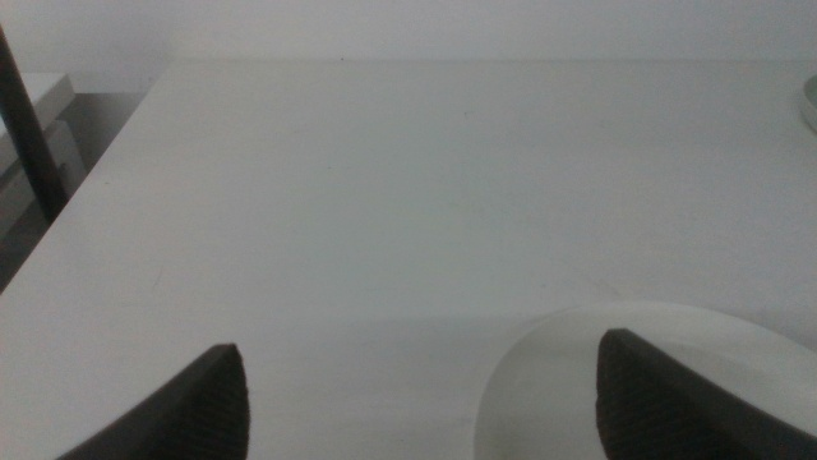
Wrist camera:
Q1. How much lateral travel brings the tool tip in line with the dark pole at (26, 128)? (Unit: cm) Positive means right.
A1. -25.1

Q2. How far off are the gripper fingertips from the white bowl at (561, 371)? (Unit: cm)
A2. 18.6

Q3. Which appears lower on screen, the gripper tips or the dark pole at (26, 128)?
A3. the gripper tips

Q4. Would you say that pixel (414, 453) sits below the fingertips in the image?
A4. yes

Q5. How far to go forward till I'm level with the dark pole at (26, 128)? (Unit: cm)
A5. 27.4

